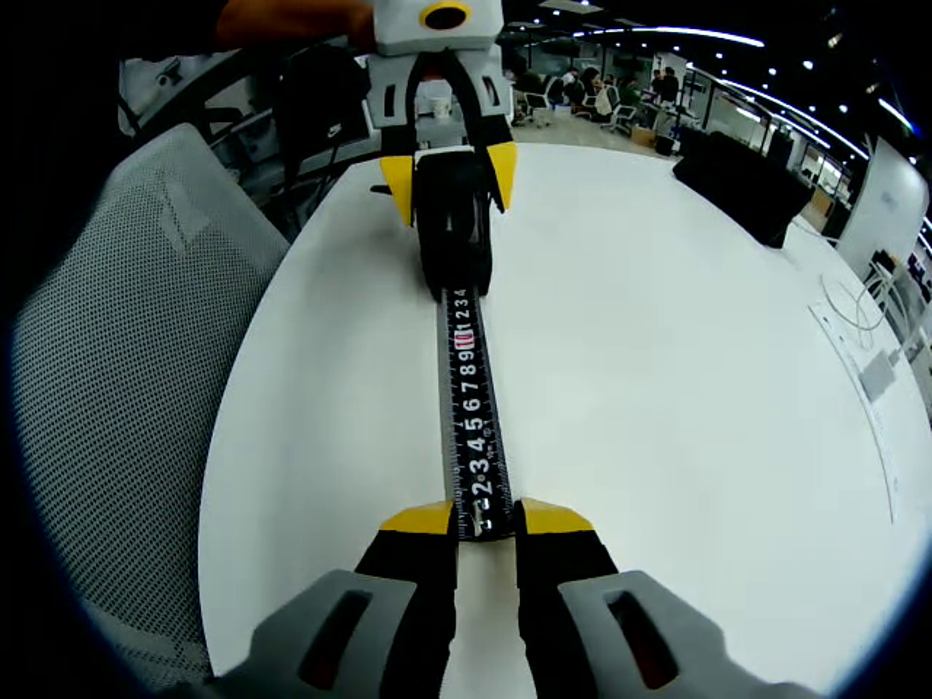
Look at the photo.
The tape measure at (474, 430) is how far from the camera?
13.7 centimeters
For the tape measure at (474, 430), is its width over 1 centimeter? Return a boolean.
True
